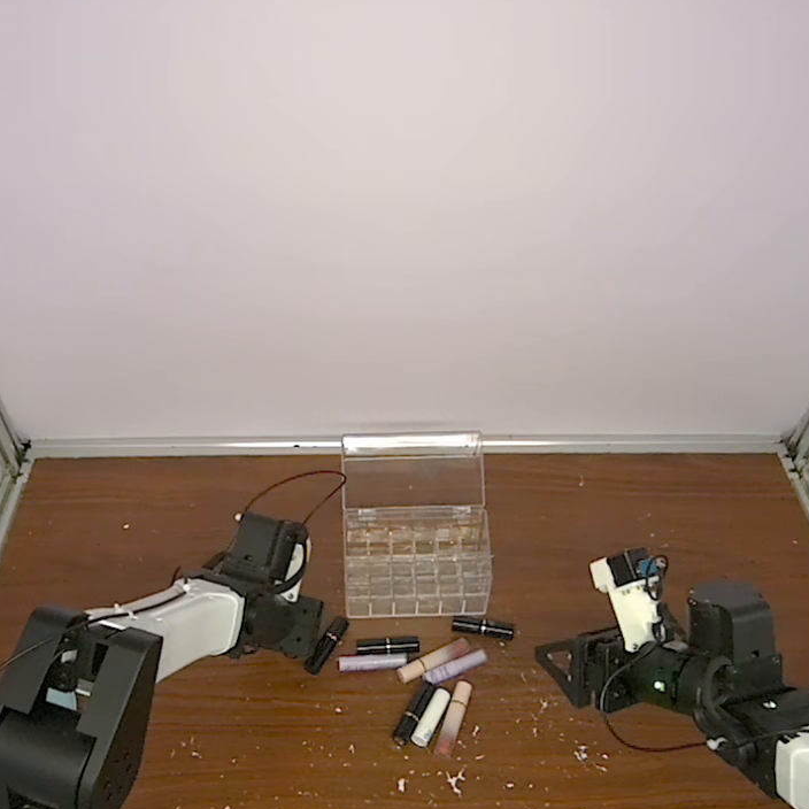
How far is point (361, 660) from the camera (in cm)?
99.3
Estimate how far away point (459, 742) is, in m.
0.934
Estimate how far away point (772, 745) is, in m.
0.606
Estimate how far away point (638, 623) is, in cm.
77.4
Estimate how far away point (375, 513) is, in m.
1.039
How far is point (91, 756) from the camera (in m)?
0.531
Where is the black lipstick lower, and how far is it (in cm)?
(422, 691), 96.7 cm
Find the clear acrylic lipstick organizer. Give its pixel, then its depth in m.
(416, 524), 1.083 m
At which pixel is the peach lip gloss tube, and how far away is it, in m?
(411, 670), 0.984 m
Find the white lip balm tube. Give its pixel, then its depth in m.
(434, 706), 0.953 m
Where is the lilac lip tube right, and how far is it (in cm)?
(469, 661), 99.1 cm
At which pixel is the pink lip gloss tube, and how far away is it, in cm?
(456, 714), 95.1 cm
